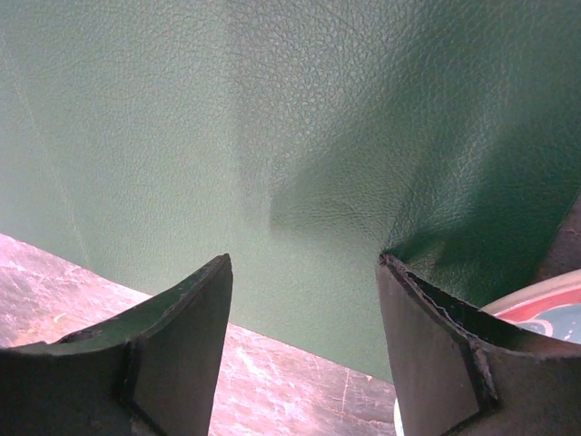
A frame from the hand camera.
The surface at <547, 262> — depth?
A) 5.6 centimetres
B) 2.5 centimetres
C) 12.2 centimetres
D) 26.6 centimetres

C)

In terms of depth, which comes first from the camera: the surface at <215, 244> or the surface at <456, 141>?
A) the surface at <456, 141>
B) the surface at <215, 244>

A)

checking depth order, the surface at <138, 377> or the surface at <255, 193> nearer the camera?
A) the surface at <138, 377>
B) the surface at <255, 193>

A)

Depth-wise, the surface at <74, 141> or the surface at <544, 307>: which comes first?
A) the surface at <74, 141>
B) the surface at <544, 307>

B)

